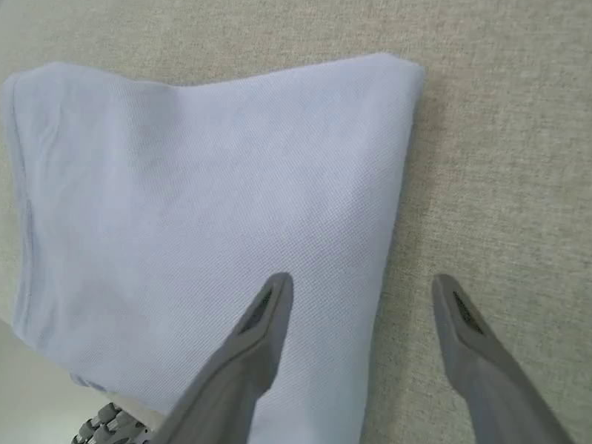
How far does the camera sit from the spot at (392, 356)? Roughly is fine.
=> ~143 mm
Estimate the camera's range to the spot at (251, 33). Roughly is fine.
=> ~214 mm
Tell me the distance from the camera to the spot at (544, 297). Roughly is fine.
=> ~114 mm
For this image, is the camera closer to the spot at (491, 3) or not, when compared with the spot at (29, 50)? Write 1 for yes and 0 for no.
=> 1
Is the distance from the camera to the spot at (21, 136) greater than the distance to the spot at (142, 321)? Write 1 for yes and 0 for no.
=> 1
